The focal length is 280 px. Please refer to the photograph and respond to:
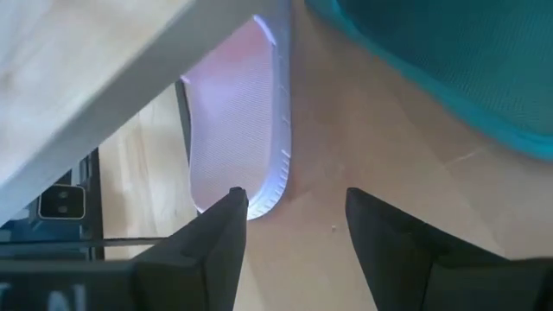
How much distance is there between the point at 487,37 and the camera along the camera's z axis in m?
0.14

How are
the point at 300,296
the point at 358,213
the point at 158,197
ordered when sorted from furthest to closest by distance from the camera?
the point at 158,197, the point at 300,296, the point at 358,213

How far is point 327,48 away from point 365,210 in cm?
16.8

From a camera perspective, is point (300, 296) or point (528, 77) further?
point (300, 296)

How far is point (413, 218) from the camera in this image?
0.08 meters

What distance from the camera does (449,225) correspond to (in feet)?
0.48

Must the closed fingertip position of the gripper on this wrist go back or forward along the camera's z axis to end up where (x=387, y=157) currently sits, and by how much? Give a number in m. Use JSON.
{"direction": "forward", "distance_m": 0.065}

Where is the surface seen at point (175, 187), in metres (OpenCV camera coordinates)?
(-0.103, 0.032, 0.282)

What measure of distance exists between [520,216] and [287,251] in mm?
132

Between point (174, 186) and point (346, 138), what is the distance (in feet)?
0.60

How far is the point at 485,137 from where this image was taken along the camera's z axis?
148 millimetres

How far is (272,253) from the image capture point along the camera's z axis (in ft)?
0.66

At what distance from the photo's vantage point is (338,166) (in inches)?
7.50

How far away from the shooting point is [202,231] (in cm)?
6.8

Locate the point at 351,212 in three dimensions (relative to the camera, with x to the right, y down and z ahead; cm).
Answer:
(2.7, 2.1, 10.3)

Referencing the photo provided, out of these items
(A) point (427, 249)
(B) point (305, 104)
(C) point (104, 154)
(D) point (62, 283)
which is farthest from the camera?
(C) point (104, 154)

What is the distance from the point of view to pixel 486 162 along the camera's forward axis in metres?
0.14

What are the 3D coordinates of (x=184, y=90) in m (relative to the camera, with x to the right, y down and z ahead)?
(-0.106, -0.074, 0.317)

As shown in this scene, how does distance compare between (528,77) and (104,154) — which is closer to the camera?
(528,77)

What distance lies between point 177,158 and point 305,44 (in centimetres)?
17.1

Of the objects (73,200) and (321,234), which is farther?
(73,200)

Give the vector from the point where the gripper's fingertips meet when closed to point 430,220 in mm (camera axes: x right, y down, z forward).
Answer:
(73, 17, 43)

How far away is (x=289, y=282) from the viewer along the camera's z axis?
0.19m

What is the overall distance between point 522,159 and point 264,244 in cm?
16.1

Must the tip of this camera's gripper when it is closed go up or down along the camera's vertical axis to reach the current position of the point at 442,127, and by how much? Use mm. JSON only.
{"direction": "up", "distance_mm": 35}

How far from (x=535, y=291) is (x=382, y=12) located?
17.1 centimetres

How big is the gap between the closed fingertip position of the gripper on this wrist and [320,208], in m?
0.08
